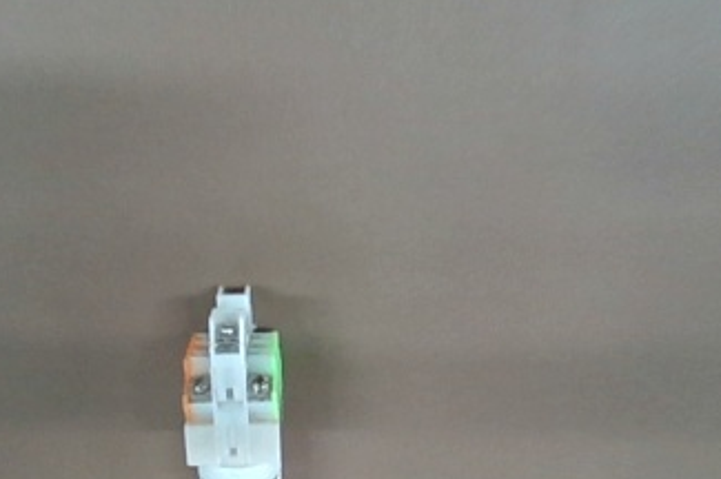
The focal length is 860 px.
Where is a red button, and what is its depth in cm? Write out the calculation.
Pixel: (234, 431)
Edge pixels: (185, 413), (282, 413)
Span in pixels = 282 - 185 = 97 px
True span ≈ 3.1 cm
Depth = focal length * true span / span in pixels = 860 * 3.1 / 97 = 27.5 cm
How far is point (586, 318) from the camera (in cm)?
29.7
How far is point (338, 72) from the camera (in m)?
0.272
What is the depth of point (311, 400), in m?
0.306
